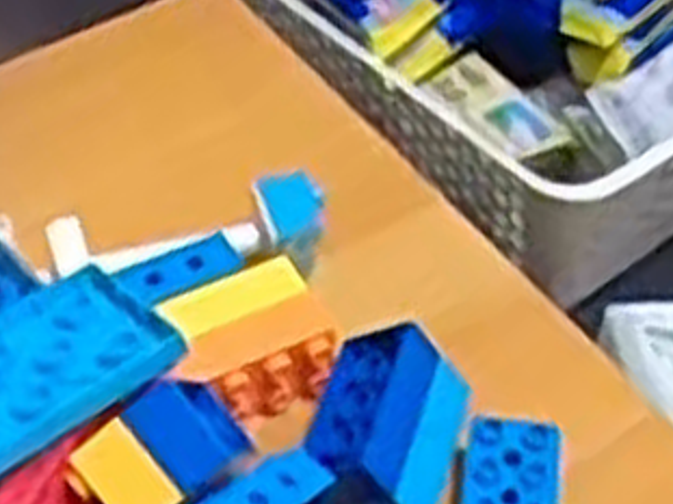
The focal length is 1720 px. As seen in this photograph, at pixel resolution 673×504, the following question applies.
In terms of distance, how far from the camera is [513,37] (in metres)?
0.910

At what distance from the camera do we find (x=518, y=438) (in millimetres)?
591

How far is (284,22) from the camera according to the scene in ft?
2.940

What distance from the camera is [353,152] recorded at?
0.718m

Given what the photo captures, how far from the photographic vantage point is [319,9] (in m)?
0.891

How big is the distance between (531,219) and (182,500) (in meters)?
0.369

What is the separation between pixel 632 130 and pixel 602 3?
2.70 inches

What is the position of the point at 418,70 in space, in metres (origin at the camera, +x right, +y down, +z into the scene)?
(0.044, -0.096, 0.910)

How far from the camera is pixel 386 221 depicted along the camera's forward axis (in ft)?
2.324

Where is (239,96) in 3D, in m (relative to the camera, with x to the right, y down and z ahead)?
(-0.042, -0.067, 0.747)

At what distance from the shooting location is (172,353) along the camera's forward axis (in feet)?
1.852

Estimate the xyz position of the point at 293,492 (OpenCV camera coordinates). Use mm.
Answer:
(-14, 77, 558)

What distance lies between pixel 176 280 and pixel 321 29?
0.960 feet

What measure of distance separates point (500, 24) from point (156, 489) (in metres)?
0.457

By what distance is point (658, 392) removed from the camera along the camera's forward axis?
0.808m

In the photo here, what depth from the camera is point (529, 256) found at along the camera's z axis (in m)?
0.863

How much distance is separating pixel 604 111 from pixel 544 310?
0.241 m

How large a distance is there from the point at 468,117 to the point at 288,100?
0.162m
